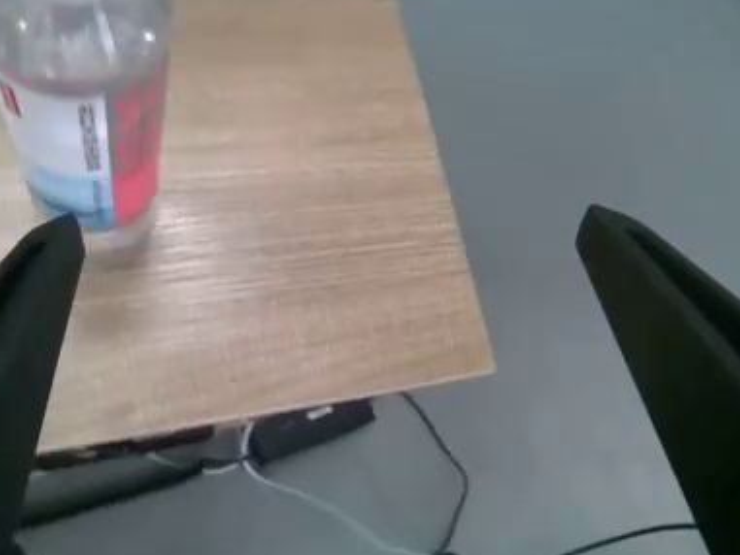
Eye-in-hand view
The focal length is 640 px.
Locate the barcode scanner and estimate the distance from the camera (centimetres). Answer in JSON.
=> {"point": null, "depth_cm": null}
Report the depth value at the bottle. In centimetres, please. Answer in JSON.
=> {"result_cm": 16.1}
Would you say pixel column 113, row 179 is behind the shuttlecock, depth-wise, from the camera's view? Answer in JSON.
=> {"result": null}
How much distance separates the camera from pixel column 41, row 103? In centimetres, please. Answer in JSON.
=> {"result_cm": 16.4}
